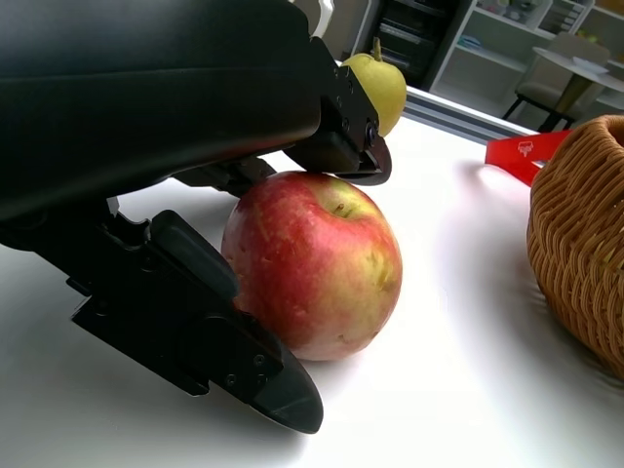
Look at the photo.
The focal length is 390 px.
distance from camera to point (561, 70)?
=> Estimated at 257.5 centimeters.
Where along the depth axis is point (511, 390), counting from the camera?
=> I'd estimate 17.0 centimeters.
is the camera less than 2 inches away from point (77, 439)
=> no
